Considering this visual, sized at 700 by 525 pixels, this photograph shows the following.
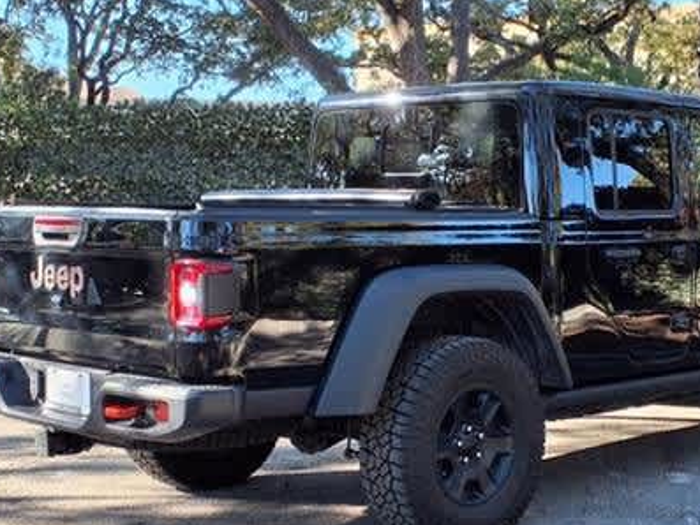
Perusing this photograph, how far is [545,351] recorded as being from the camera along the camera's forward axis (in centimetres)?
490

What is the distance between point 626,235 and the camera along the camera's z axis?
5297 mm

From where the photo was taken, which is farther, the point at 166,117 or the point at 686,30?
the point at 686,30

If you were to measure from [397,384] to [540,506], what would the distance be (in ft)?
4.25

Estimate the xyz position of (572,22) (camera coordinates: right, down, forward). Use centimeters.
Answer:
(285, -309, 1491)

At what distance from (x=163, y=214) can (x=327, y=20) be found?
16.4 meters

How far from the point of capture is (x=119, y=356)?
4.30m

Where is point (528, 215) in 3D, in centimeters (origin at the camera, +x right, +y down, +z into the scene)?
(76, -20, 496)

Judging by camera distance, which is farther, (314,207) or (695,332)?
(695,332)

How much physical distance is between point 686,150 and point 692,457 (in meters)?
1.75

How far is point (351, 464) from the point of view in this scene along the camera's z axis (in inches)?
251

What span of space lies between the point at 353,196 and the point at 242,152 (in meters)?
7.68

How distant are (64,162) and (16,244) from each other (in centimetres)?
803

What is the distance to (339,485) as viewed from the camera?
587cm

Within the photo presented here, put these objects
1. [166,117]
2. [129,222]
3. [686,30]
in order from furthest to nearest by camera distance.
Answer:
1. [686,30]
2. [166,117]
3. [129,222]

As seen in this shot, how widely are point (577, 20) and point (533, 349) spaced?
10.8 metres

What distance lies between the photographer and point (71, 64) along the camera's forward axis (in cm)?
2363

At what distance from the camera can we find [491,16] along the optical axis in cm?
1921

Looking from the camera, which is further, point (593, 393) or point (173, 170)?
point (173, 170)

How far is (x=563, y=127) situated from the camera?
5184 millimetres

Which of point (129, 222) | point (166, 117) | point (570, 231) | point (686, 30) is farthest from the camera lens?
point (686, 30)

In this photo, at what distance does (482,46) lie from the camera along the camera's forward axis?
22.5m

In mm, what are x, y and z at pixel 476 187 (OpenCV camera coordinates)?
(574, -339, 5251)
